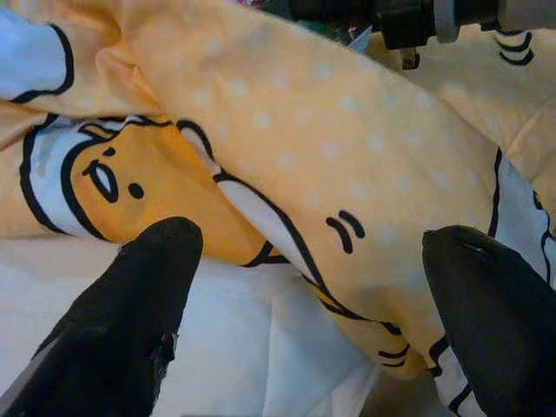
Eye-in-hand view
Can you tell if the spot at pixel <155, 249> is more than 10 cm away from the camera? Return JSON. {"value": false}
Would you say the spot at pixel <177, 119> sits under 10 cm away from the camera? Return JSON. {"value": false}
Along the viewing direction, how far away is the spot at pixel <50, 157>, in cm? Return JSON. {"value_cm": 23.2}
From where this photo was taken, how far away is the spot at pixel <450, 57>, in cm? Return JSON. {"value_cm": 30.5}
